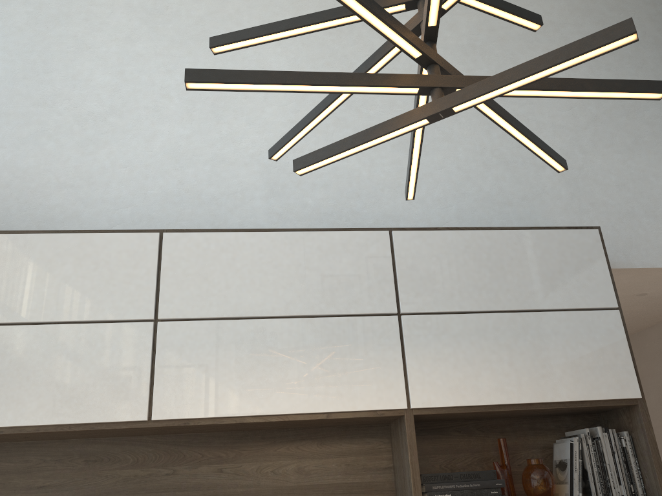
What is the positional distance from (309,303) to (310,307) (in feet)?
0.06

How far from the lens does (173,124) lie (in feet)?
10.1

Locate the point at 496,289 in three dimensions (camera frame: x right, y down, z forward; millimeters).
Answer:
(723, 183, 2511)

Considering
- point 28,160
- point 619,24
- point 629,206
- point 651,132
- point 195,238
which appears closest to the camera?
point 619,24

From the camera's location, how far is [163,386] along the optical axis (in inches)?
86.9

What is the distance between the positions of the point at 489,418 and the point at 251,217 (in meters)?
1.48

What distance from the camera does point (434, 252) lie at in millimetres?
2550

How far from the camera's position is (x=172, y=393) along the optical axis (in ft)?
7.21

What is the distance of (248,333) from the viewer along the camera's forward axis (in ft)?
7.61

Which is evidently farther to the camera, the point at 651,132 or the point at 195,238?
the point at 651,132

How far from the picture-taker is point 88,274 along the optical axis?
7.70 ft

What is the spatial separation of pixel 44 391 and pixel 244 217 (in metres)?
1.20

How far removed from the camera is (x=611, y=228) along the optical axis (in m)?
3.10

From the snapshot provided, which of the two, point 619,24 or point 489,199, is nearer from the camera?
point 619,24

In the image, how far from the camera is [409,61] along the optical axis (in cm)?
341

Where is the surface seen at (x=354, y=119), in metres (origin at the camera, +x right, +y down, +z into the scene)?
(0.13, -0.72, 3.20)

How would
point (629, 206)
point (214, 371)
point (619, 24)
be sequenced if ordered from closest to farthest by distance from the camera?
point (619, 24) → point (214, 371) → point (629, 206)

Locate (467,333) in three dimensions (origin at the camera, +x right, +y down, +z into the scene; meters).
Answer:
(0.58, 0.36, 2.42)

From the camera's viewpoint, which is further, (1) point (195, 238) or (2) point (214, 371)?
(1) point (195, 238)

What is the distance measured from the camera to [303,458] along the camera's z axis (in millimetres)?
2468

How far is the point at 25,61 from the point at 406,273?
238cm

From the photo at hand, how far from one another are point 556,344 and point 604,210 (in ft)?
3.52

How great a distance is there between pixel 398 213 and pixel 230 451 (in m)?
1.42
